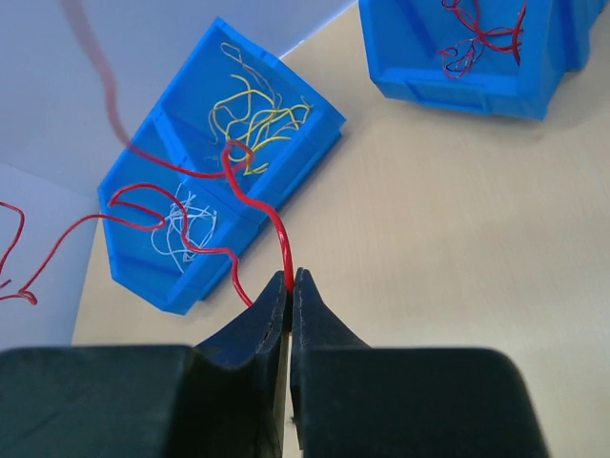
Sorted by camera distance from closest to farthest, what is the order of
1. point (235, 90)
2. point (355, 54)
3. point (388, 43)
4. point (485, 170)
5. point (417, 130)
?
point (485, 170)
point (388, 43)
point (417, 130)
point (355, 54)
point (235, 90)

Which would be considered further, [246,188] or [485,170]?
[246,188]

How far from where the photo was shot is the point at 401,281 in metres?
0.327

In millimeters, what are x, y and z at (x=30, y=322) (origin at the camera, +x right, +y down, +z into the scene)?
(-518, 171, 699)

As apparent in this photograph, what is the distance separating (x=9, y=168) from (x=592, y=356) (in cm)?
97.4

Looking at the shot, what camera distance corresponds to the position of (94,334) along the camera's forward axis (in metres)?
0.650

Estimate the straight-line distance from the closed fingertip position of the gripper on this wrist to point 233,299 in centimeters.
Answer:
32.2

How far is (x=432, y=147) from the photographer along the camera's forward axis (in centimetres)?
35.3

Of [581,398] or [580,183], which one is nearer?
[581,398]

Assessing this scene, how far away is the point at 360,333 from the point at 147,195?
1.333 ft

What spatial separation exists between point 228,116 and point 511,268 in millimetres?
442

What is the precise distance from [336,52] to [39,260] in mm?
695

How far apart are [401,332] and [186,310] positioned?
269 mm

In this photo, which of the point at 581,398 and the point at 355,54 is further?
the point at 355,54

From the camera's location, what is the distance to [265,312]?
0.327 ft

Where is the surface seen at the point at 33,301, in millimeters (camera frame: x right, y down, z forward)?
(-525, 133, 716)

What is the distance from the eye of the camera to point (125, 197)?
0.557 m

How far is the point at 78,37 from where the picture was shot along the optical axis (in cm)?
53.8

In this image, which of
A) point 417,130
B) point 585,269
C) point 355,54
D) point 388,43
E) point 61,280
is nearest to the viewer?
point 585,269

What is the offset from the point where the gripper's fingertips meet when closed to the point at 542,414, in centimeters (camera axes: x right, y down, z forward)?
(15.4, 9.6, 8.6)

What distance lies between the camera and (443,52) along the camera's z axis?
373mm

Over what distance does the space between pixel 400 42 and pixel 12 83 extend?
615 mm

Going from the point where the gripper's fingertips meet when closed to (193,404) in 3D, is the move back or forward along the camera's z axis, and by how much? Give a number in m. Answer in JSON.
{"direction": "back", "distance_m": 0.114}

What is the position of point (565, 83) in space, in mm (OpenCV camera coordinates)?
(205, -117, 295)

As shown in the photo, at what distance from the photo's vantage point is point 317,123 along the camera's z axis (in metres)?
0.387

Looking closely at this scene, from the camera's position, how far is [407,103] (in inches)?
15.31

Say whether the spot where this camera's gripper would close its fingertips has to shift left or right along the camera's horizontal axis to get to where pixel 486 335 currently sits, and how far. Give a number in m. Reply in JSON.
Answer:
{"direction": "right", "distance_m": 0.135}
